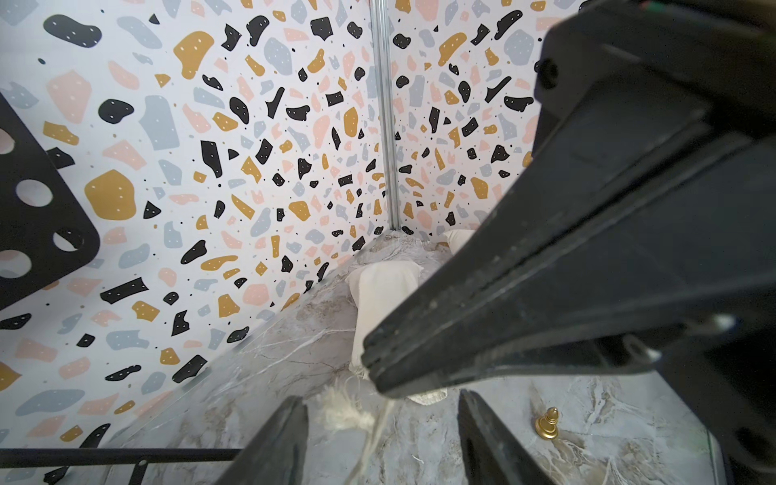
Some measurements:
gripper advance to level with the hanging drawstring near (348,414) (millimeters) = 218
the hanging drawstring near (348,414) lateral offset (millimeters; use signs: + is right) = -56
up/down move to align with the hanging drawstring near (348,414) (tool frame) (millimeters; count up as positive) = -328
